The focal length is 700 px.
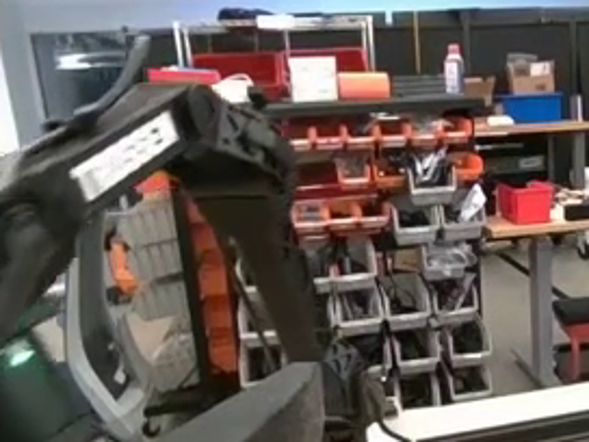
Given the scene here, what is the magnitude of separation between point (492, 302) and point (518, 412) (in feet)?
10.128

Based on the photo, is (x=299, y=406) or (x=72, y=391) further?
(x=72, y=391)

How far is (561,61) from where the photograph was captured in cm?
489.1

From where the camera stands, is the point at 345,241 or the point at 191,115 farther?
the point at 345,241

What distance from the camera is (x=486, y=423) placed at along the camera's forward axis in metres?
0.792

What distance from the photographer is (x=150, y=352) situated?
266.8 centimetres

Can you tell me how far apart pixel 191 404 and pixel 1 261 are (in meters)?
2.449

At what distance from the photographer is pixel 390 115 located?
229.6 cm

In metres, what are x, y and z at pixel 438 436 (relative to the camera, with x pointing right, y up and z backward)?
(0.163, -0.247, -0.775)

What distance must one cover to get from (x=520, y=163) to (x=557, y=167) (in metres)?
0.278

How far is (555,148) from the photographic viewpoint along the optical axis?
4425mm

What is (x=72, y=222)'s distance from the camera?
1.209ft

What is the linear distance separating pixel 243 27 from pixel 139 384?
6.738 feet

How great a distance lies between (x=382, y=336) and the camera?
234.4 centimetres

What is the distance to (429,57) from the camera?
5.129 metres

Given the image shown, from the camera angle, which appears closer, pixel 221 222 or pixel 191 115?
pixel 191 115

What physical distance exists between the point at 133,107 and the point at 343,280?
1888 millimetres

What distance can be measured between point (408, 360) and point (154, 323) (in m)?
1.001

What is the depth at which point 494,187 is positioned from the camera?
8.496 feet

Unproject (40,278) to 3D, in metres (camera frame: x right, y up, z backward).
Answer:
(-0.108, -0.026, -0.338)

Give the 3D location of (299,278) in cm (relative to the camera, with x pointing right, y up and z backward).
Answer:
(0.7, -4.9, -60.1)

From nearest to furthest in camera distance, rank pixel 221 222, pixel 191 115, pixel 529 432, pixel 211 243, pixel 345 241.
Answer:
pixel 191 115, pixel 221 222, pixel 529 432, pixel 345 241, pixel 211 243

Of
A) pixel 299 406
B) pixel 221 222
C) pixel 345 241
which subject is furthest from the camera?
pixel 345 241
